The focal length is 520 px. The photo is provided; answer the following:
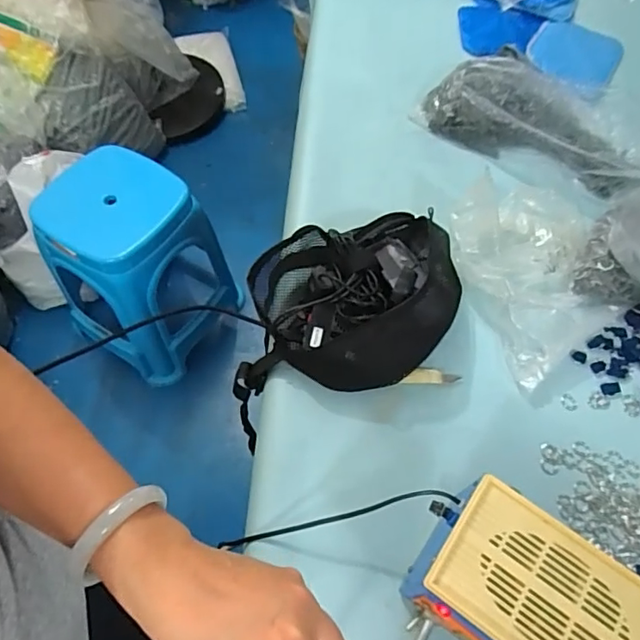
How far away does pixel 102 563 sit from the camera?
0.285 meters

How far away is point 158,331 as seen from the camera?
1.291 m

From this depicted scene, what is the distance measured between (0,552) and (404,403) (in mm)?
414

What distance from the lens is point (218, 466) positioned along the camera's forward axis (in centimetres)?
130.2

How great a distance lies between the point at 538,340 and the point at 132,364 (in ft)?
3.460

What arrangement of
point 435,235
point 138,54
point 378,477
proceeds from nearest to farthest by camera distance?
point 378,477 < point 435,235 < point 138,54

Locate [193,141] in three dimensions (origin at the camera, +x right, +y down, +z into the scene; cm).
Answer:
(-42.6, -59.9, 177.4)

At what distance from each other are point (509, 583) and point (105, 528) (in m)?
0.312

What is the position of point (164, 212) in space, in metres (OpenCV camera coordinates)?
(-0.324, -0.225, 1.101)

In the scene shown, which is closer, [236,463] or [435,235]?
[435,235]

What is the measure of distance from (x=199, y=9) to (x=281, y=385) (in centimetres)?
199.5

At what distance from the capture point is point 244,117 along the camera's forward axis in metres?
1.844

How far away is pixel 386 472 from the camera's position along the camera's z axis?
22.26 inches

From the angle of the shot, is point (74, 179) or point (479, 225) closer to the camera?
point (479, 225)

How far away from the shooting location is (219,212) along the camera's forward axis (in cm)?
162.6

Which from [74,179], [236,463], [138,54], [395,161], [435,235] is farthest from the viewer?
[138,54]

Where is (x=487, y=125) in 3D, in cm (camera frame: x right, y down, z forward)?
(24.8, -28.8, 77.4)

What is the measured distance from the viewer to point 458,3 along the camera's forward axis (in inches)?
37.60

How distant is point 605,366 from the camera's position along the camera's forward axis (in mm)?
629

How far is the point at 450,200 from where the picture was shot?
83.4cm

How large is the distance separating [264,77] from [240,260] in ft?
2.051

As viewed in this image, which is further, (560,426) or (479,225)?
(479,225)

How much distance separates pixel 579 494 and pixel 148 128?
151.7 centimetres
